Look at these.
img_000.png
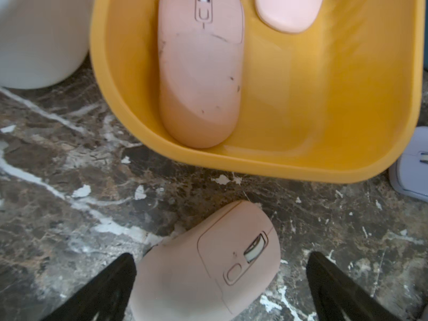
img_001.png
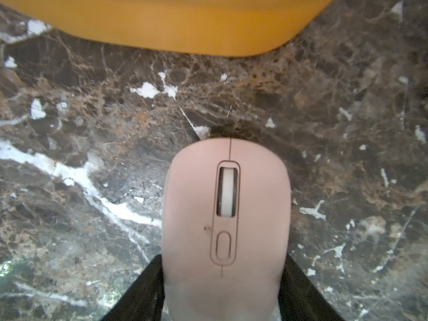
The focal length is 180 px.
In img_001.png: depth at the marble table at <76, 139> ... 0.104 m.
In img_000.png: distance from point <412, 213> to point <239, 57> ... 0.210 m.
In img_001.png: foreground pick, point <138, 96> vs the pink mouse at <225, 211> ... The pink mouse at <225, 211>.
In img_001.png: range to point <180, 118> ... 0.099 m.
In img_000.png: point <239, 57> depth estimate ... 0.115 m.
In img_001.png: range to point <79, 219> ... 0.112 m.
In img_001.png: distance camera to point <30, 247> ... 0.118 m.
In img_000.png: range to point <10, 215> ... 0.127 m.
